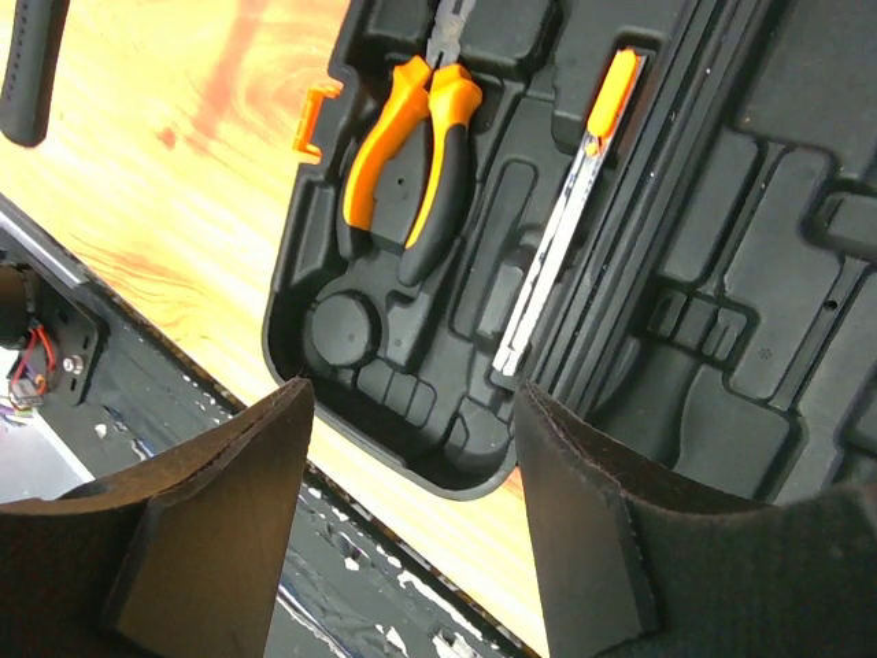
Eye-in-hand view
Prompt: If the case at (707, 328) were pushed a little toward the right edge of the frame, would it get farther from the centre?
Response: Yes

Prompt: If you stood in front of the camera looking at it, would the case at (707, 328) be on your left?
Response: Yes

